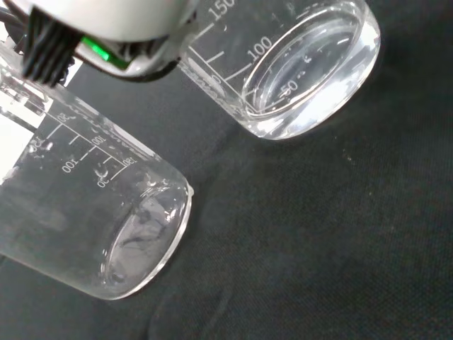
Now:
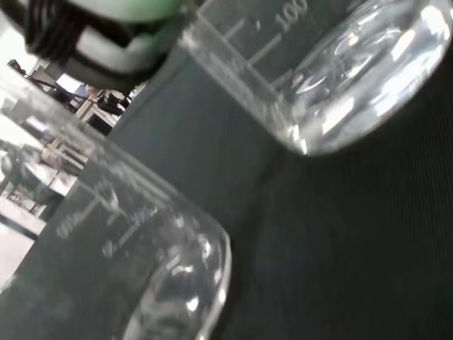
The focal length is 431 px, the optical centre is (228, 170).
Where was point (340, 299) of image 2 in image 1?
[247, 261]
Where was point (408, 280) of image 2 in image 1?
[283, 260]
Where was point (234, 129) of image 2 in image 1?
hidden
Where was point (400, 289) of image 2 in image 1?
[278, 264]
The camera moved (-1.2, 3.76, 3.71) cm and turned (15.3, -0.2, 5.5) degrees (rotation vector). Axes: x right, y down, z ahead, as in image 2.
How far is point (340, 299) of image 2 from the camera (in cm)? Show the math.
Same point in image 1: (247, 261)
Lens distortion: small
Corrected for the turn = (247, 261) rotated by (-15.3, 0.2, -5.5) degrees = (266, 389)
Shift in y = 389 - 299 = 90 px
Pixels from centre = 389 - 170 = 219 px
Depth = (focal length * move down - pixels from centre * move ahead) / shift = (431 * 3.76 - 219 * 3.71) / 90 = (1620.56 - 812.49) / 90 = 808.07 / 90 = 9.0 cm
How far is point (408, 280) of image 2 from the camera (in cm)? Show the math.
Same point in image 1: (283, 260)
Lens distortion: small
Corrected for the turn = (283, 260) rotated by (-15.3, 0.2, -5.5) degrees = (305, 384)
Shift in y = 384 - 280 = 104 px
Pixels from centre = 384 - 170 = 214 px
Depth = (focal length * move down - pixels from centre * move ahead) / shift = (431 * 3.76 - 214 * 3.71) / 104 = (1620.56 - 793.94) / 104 = 826.62 / 104 = 7.9 cm
